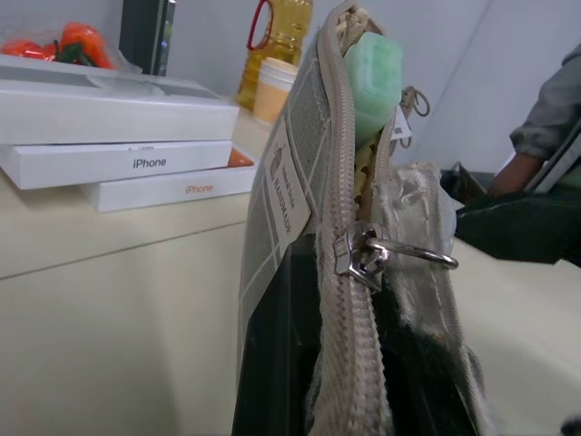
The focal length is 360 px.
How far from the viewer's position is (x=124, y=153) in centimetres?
26.3

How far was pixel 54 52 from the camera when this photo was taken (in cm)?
35.0

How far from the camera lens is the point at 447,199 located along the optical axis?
0.071 m

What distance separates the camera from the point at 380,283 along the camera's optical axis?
63mm

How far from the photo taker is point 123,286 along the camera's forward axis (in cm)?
21.5

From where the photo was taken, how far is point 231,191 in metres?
0.358

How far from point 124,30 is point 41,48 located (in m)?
0.467

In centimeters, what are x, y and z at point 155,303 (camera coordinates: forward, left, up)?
(21.1, 7.9, -4.9)

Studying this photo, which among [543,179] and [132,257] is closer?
[132,257]

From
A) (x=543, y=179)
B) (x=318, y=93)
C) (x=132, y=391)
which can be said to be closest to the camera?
(x=318, y=93)

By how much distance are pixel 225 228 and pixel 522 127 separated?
0.769 metres

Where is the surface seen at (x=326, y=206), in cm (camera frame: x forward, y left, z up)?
(7.4, -0.8, 0.3)

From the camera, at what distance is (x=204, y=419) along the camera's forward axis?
0.160m

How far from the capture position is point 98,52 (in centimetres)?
36.1

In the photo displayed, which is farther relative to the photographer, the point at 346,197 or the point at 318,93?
the point at 318,93

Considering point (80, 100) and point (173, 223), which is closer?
point (80, 100)

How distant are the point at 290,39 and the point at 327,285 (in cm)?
66.0

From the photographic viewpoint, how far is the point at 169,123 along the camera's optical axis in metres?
0.285

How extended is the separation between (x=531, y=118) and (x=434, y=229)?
2.907 ft

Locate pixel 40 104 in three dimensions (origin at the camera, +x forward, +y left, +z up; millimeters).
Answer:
(215, 151, 71)

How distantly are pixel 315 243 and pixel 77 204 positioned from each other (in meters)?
0.258

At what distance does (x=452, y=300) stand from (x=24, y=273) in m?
0.228

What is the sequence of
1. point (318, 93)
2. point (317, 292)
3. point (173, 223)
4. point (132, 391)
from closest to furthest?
point (317, 292), point (318, 93), point (132, 391), point (173, 223)
